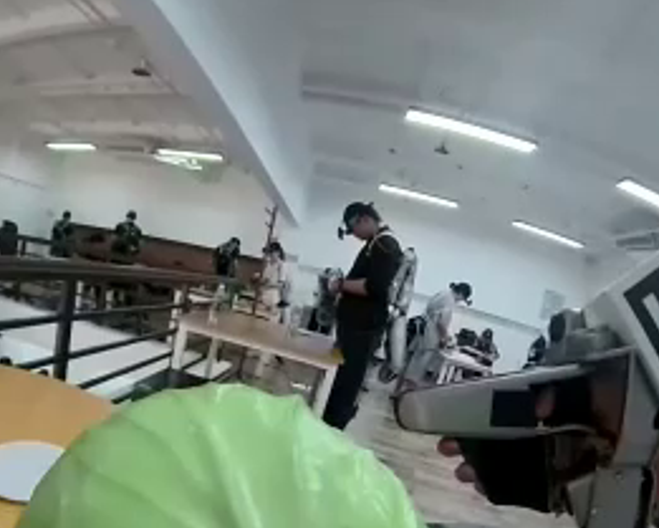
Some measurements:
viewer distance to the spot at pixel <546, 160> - 5.67 m
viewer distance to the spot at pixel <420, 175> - 7.37 m
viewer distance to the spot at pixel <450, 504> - 2.35 m
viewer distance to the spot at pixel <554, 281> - 7.87 m
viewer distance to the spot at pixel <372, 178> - 7.52 m
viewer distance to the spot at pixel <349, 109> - 5.54 m
